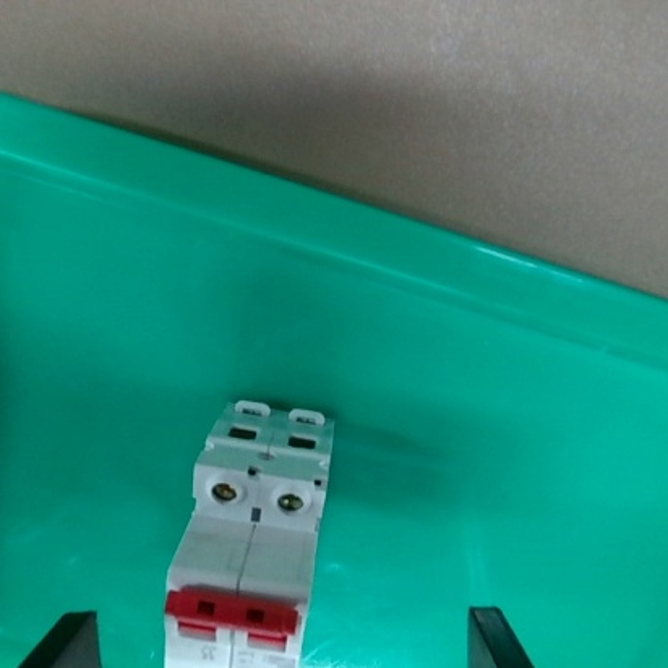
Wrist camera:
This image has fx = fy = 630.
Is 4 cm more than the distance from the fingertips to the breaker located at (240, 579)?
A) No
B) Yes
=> B) Yes
